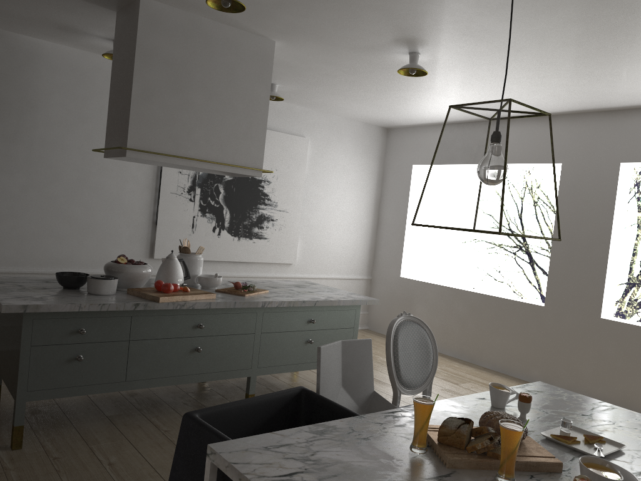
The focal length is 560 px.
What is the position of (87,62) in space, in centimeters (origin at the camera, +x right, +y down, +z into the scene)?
(-186, -142, 442)

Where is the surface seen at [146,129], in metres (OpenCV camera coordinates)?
(-0.99, -0.63, 3.17)

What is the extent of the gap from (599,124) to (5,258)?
4.84 meters

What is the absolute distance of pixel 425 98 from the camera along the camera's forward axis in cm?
480

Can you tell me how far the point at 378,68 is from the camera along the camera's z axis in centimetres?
402

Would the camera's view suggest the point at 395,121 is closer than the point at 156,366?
No

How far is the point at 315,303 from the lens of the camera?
3588 mm

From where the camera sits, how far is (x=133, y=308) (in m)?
2.85

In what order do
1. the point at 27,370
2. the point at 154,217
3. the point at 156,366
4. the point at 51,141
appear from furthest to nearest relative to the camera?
the point at 154,217, the point at 51,141, the point at 156,366, the point at 27,370

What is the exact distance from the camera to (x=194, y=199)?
5057mm

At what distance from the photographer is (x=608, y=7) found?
102 inches

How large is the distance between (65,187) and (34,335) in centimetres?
207

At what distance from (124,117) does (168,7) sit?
26.7 inches

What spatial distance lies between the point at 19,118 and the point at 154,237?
140cm

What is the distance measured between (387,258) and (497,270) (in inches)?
49.9

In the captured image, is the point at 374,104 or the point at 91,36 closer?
the point at 91,36

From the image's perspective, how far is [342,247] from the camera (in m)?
6.27

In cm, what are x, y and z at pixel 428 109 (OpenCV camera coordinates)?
(102, -123, 522)

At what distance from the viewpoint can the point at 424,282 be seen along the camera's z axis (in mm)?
5961

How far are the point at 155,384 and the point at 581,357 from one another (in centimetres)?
344

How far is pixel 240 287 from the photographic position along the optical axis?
362 cm

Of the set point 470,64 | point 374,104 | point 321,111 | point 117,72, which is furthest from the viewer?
point 321,111

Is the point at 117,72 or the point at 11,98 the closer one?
the point at 117,72
